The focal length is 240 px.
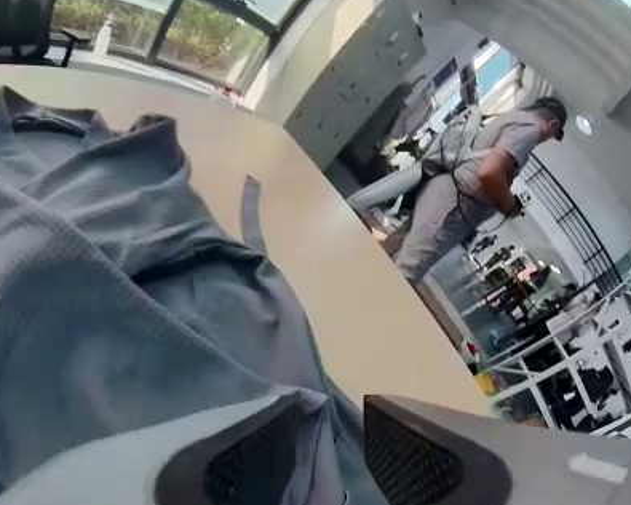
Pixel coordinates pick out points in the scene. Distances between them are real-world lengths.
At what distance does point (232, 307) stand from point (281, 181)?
33.7 cm

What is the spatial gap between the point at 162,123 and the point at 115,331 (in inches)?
9.32

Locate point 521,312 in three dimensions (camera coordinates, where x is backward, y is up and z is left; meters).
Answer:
(-2.763, -0.810, -2.990)

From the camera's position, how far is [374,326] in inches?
13.93

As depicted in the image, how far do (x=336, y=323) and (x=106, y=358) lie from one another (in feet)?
0.816

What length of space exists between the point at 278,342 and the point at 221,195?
0.226 metres

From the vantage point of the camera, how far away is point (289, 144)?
0.677 meters

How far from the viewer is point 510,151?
2.541 feet

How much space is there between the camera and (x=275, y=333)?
0.678ft

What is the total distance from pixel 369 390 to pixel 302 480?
0.148 meters

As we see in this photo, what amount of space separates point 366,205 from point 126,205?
1134 mm

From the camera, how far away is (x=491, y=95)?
12.866ft

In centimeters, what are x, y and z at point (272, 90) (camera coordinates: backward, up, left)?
(-185.9, 137.8, 36.9)

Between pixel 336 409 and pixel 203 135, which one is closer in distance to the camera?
pixel 336 409

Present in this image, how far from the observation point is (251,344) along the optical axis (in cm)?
19.3

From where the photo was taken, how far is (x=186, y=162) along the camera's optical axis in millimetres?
275

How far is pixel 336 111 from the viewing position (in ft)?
6.497

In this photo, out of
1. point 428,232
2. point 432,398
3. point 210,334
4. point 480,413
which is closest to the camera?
point 210,334

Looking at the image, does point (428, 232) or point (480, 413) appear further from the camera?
point (428, 232)

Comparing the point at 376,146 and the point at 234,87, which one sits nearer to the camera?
the point at 234,87

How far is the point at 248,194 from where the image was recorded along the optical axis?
14.56 inches

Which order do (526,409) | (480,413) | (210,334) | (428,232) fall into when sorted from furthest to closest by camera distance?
(526,409) > (428,232) > (480,413) > (210,334)

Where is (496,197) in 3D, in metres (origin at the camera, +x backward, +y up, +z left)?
(-0.866, 0.248, -0.753)
